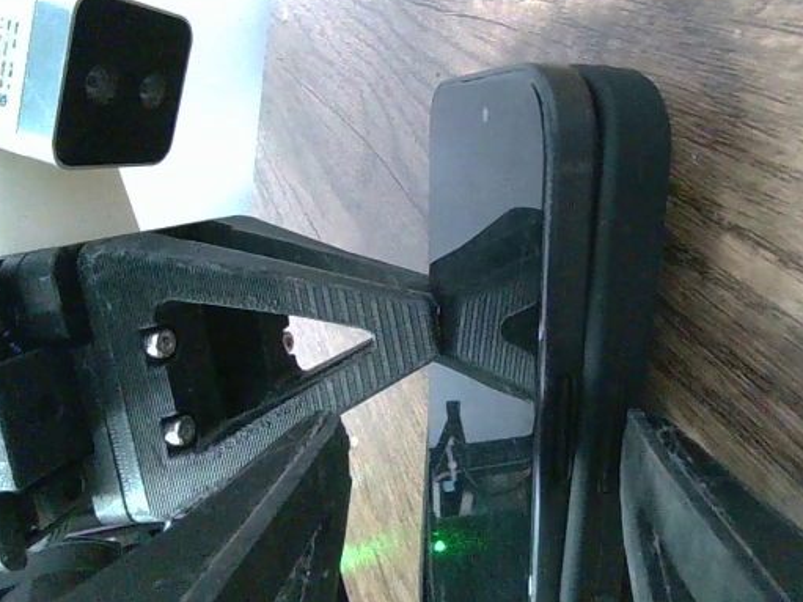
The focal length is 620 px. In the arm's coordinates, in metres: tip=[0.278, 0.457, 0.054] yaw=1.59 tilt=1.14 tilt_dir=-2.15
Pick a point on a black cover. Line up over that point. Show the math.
Black cover: at (627, 212)
Spot straight below the gripper: (522, 443)
Gap right in the picture ≈ 0.018 m
Gap up in the picture ≈ 0.036 m
Picture right, in the arm's axes = (cos(yaw), sin(yaw)) = (cos(1.59), sin(1.59)) = (-0.019, 1.000)
Picture up, in the arm's axes = (-sin(yaw), cos(yaw)) = (-1.000, -0.019)
Move = gap right × picture right + gap up × picture up = 0.018 × (-0.019, 1.000) + 0.036 × (-1.000, -0.019) = (-0.036, 0.017) m
Target = tip + move = (0.278, 0.457) + (-0.036, 0.017) = (0.242, 0.474) m
Length of the move = √((-0.036)² + 0.017²) = 0.040 m
Lined up before the move (within 0.02 m)? 0.040 ≥ 0.02, so no
